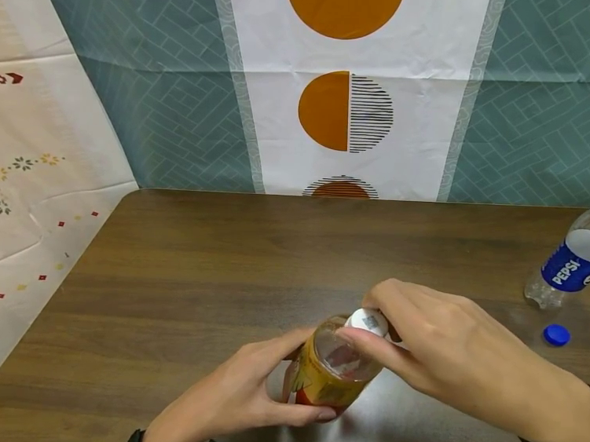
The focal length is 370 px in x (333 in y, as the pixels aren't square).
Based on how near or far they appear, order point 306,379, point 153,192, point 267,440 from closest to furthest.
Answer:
point 306,379 < point 267,440 < point 153,192

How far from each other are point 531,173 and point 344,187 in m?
0.329

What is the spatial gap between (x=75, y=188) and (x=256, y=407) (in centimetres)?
62.7

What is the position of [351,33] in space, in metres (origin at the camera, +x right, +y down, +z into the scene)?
(0.077, -0.281, 0.505)

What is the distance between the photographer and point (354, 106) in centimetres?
58.7

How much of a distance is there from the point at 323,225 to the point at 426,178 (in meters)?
0.209

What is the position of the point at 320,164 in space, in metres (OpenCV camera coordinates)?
(0.046, -0.114, 0.674)

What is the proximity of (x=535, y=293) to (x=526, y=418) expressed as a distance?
1.266 feet

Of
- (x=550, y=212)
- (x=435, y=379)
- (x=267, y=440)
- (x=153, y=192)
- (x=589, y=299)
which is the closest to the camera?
(x=435, y=379)

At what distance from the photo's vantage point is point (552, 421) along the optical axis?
0.196 metres

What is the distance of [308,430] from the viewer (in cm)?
43.0

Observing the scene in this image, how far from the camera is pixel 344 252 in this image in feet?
2.046

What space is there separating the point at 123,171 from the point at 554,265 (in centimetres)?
77.5

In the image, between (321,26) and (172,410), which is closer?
(172,410)

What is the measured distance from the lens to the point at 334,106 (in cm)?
59.2

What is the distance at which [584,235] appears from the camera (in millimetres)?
403

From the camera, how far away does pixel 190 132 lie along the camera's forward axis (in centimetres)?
66.5

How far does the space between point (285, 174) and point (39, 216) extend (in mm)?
480

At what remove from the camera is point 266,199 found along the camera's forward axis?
738 mm

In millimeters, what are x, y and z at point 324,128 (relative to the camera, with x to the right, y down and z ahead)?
(51, -171, 623)

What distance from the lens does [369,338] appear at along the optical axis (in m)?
0.248

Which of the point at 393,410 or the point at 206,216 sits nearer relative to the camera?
the point at 393,410

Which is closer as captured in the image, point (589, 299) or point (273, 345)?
point (273, 345)
